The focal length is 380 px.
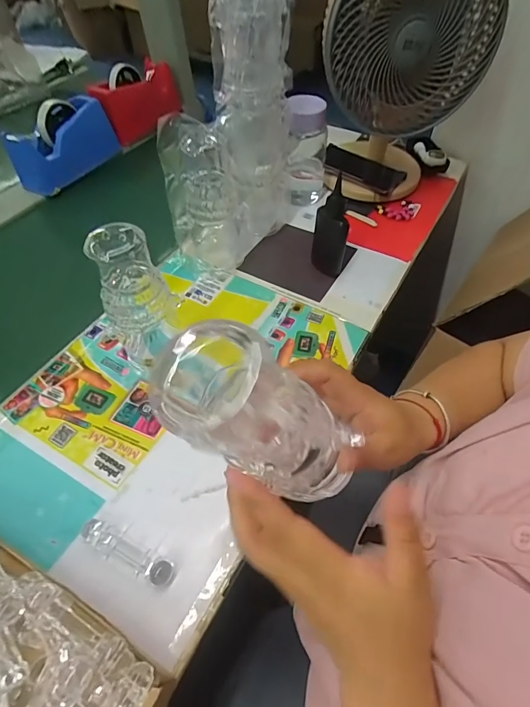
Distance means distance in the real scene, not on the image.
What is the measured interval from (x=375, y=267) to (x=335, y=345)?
170mm

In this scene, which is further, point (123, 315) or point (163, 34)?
point (163, 34)

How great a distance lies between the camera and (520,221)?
720 millimetres

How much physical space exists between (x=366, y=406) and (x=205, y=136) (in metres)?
0.378

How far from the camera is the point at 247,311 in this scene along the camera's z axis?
549 mm

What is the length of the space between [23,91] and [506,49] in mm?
1034

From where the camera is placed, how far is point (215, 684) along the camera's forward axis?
0.408 metres

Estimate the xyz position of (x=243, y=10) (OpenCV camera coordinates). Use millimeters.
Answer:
(-21, -365, 428)

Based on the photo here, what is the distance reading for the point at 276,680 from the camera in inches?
15.38

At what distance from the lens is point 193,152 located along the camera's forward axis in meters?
0.474

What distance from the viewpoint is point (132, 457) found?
16.50 inches

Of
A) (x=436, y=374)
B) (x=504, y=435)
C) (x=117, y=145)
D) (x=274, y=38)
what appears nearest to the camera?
(x=504, y=435)

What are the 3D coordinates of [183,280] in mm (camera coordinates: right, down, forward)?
(-119, -108, 586)

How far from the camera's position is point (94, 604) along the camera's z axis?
0.338m

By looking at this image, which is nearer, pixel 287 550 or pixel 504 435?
pixel 287 550

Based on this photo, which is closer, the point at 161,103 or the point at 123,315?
the point at 123,315

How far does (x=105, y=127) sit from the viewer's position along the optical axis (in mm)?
768

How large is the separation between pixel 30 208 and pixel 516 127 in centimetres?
88.0

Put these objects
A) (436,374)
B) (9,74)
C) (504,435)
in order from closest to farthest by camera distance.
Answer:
(504,435), (436,374), (9,74)

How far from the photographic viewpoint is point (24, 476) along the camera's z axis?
0.409 meters

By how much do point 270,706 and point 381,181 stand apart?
2.724 feet

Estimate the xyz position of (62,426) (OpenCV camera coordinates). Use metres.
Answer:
(-0.227, 0.084, 0.443)

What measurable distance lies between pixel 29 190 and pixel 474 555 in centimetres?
86.9
